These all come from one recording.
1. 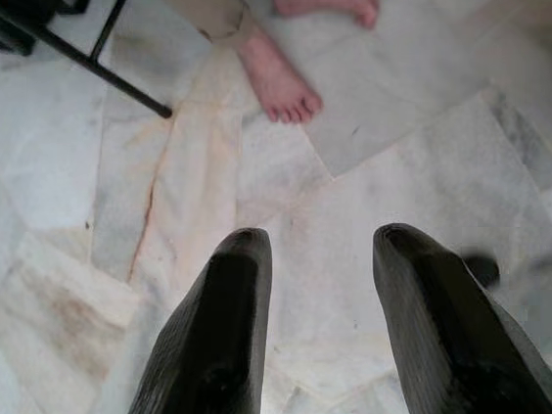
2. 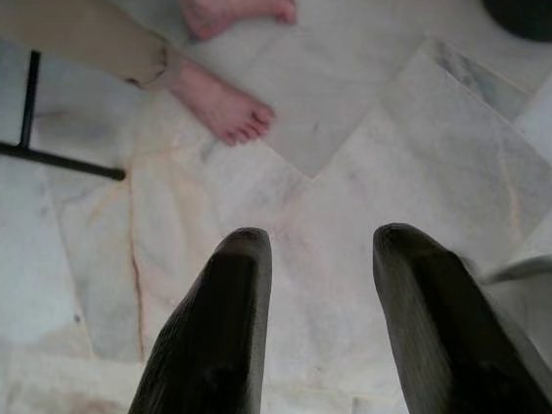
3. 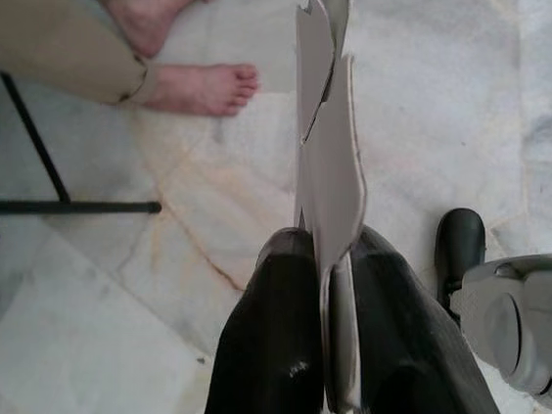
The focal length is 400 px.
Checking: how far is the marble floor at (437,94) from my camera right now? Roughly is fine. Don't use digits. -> Sixty-five centimetres.
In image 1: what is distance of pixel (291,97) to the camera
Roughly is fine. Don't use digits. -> Seventy-one centimetres.
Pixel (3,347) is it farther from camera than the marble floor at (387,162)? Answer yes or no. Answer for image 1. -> Yes.
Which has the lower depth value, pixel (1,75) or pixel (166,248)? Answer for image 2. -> Pixel (166,248).
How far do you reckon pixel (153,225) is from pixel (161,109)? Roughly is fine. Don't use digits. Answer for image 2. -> Twenty-two centimetres.
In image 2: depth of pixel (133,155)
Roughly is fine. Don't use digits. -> Seventy-seven centimetres.
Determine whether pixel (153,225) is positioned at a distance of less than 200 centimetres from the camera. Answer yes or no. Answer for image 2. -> Yes.
